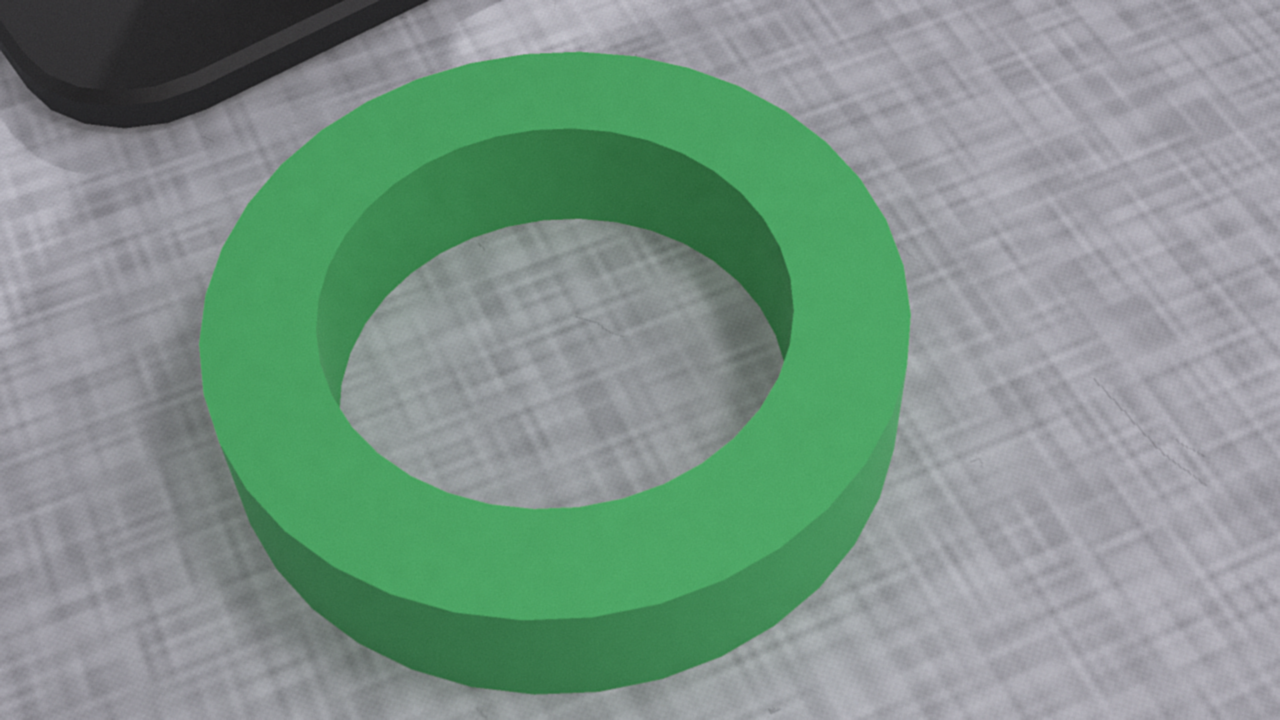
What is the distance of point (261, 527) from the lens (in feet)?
0.942

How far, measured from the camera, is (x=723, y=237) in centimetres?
32.5

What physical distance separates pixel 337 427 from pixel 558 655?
49mm

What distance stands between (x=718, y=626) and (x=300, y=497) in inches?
2.56

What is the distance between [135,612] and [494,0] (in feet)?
0.478

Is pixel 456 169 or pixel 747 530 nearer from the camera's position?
pixel 747 530

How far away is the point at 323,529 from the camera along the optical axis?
0.274 m

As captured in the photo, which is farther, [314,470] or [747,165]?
[747,165]

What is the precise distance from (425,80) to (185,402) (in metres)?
0.069

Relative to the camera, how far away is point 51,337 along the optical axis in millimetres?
327

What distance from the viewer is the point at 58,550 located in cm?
30.1

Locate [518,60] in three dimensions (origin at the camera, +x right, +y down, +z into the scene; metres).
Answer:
(-0.021, -0.053, 0.330)

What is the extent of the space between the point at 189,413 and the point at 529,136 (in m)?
0.075

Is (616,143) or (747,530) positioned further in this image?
(616,143)

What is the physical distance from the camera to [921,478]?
1.001 ft

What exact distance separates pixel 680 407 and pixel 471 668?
0.061 metres

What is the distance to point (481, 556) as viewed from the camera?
0.889 ft

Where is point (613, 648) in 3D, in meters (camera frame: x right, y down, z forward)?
(-0.004, 0.042, 0.274)

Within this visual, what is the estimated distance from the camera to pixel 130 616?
29.4cm

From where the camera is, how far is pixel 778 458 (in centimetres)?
28.0

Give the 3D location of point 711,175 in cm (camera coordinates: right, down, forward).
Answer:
(1.2, -3.1, 31.5)
